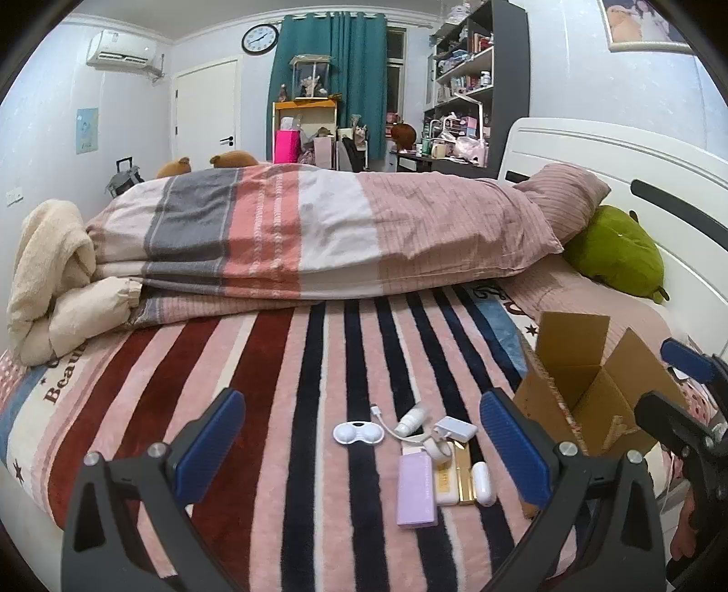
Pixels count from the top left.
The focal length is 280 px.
Query: Would you say the spot at (568, 435) lies more than 0.1 m from where the camera is? Return a boolean.
Result: True
Query: How far off is the spot at (459, 512) from whoever took this picture, in metres? Leave out the unit.
Result: 0.238
Query: Can you tell how far the spot at (182, 454) is from the camera, in metres? Leave out the unit.
Result: 0.061
Query: Checking: how far is the spot at (575, 431) from my camera right now, in metres? Leave out the unit.
Result: 0.144
Query: Which is the more faraway one, the spot at (536, 361) or the spot at (400, 390)?
Result: spot at (400, 390)
Query: camera to the spot at (285, 459) distance pls
[metres] Leave out the unit.
Result: 0.290
